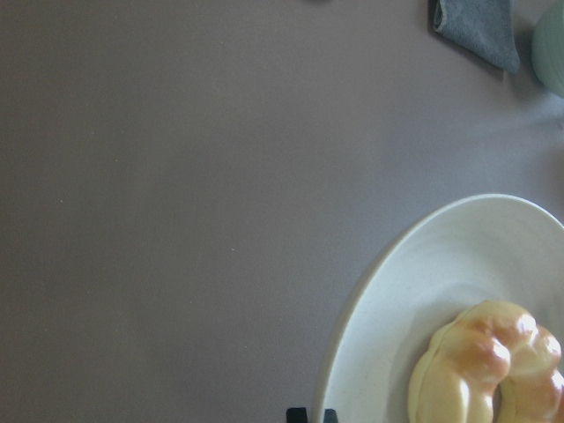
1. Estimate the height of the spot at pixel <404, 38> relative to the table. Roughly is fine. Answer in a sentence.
Measured up from the table, the spot at pixel <404, 38> is at 0 centimetres.
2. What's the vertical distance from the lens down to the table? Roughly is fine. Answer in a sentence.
The lens's height over the table is 25 centimetres.
